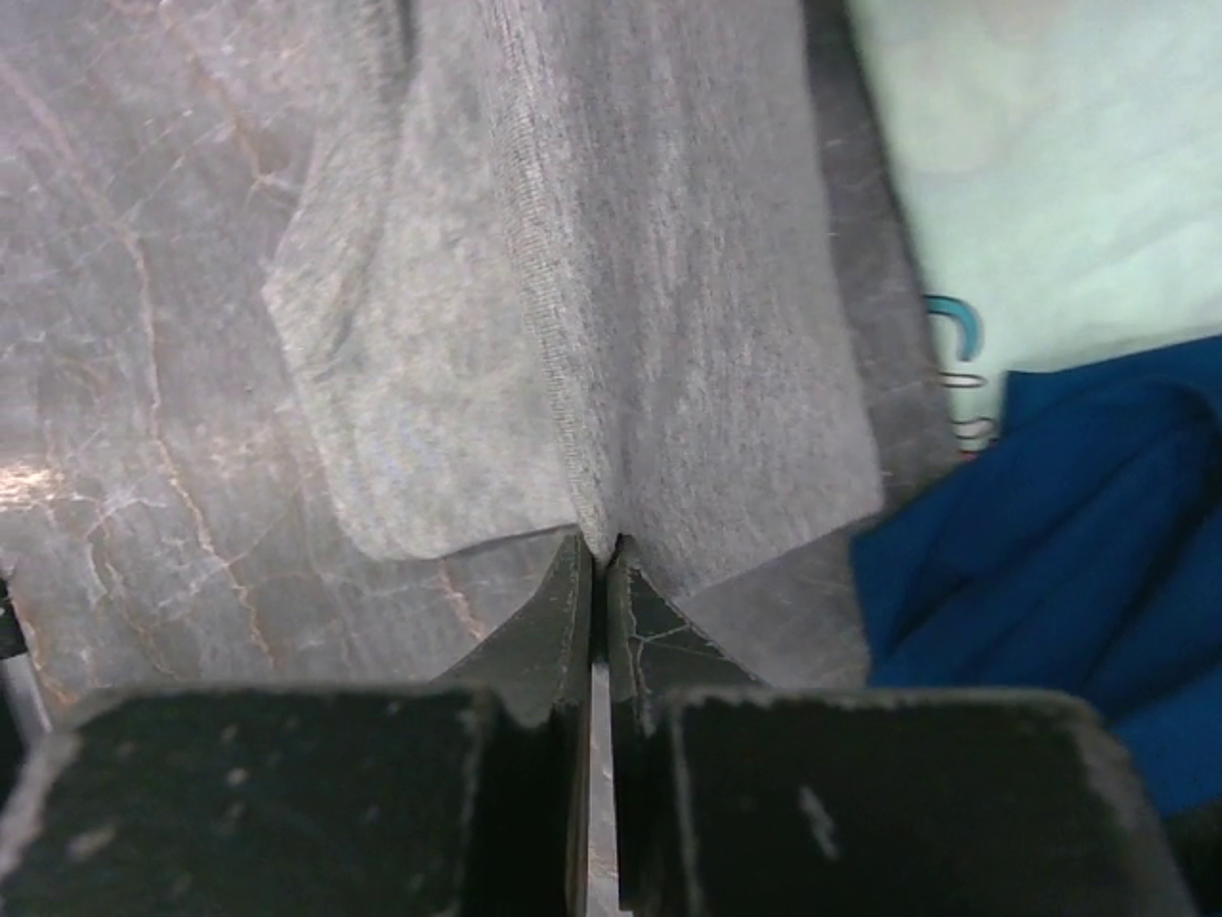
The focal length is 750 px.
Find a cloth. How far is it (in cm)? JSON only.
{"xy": [562, 201], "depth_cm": 13.8}
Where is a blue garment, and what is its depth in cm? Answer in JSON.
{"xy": [1058, 564], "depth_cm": 22.1}
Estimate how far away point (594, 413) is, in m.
0.143
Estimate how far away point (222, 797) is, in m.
0.031
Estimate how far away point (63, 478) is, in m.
0.240
